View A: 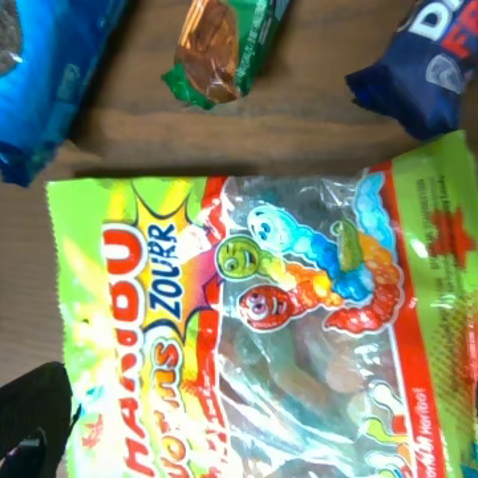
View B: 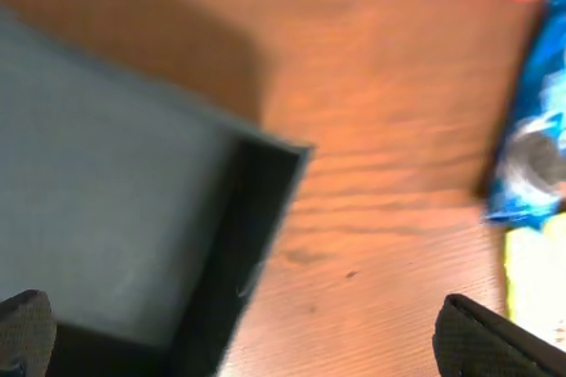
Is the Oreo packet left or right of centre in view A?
left

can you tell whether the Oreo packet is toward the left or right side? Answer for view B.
right

